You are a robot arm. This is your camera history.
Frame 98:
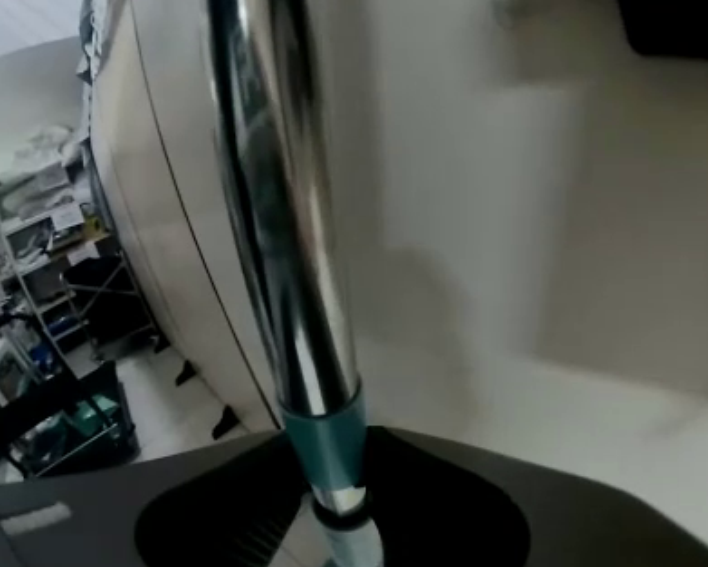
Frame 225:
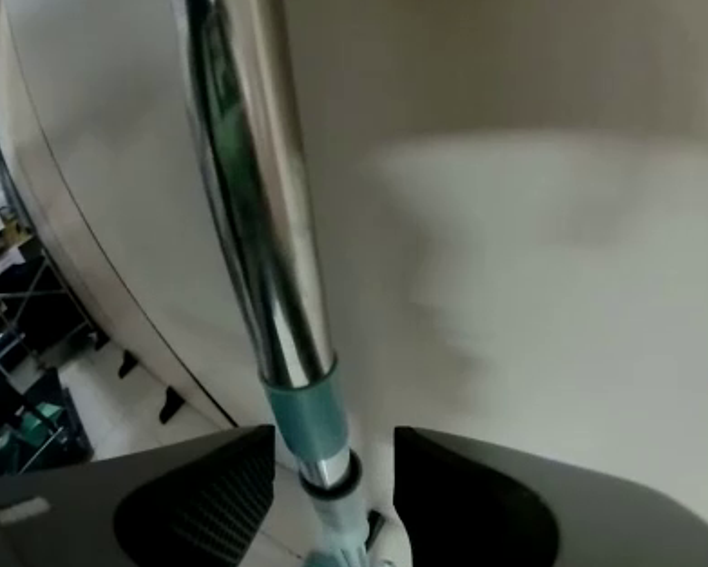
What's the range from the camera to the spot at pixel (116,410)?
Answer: Approx. 37.7 inches.
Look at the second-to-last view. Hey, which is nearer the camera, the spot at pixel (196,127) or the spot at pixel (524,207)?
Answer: The spot at pixel (524,207).
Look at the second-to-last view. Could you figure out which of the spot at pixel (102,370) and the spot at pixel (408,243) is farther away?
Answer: The spot at pixel (102,370).
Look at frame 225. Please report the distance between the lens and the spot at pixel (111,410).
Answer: Approx. 37.9 inches.
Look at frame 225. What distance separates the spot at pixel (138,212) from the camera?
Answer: Approx. 8.3 inches.
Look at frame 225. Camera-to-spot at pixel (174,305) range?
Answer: Approx. 11.8 inches.
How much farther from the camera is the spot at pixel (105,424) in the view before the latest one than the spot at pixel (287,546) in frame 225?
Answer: 11.2 inches.
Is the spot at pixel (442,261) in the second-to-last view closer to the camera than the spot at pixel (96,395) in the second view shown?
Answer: Yes.
